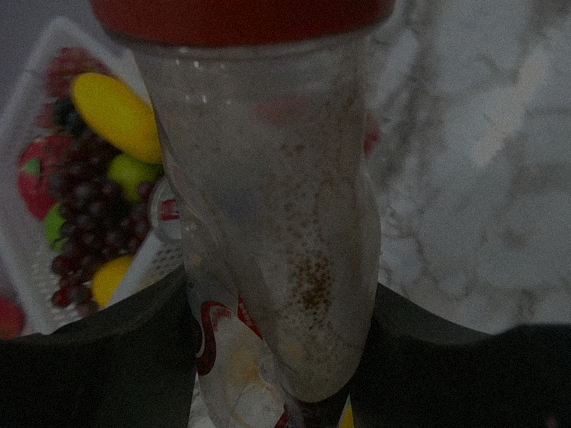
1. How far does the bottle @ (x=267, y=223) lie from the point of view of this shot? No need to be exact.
around 6 centimeters
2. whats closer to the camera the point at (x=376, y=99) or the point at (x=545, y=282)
the point at (x=545, y=282)
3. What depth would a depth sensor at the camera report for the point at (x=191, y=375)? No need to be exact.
around 12 centimeters
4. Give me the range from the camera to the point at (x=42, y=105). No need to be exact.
around 46 centimeters
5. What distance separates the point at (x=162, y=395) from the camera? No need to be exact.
around 9 centimeters
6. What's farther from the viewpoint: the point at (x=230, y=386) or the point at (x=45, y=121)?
the point at (x=45, y=121)
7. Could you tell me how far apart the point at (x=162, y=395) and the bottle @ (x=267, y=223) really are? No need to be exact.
around 6 centimeters
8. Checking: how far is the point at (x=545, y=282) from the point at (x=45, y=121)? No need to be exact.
around 56 centimeters
